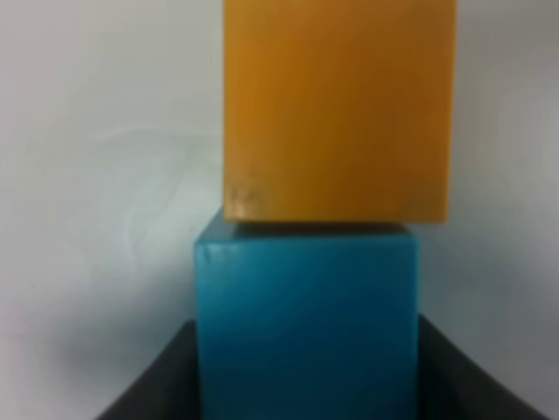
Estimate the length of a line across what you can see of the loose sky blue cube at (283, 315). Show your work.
Actual size ≈ 4.1 cm
Endpoints: (196, 315), (417, 315)
Size in pixels = 417 - 196 = 221 px
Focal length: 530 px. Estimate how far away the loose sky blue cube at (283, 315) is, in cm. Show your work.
Depth = focal length * actual size / size in pixels = 530 * 4.1 / 221 = 9.8 cm
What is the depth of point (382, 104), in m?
0.092
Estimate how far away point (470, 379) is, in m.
0.101
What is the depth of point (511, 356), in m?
0.095
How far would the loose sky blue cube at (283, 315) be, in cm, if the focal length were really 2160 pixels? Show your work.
Depth = focal length * actual size / size in pixels = 2160 * 4.1 / 221 = 40.1 cm
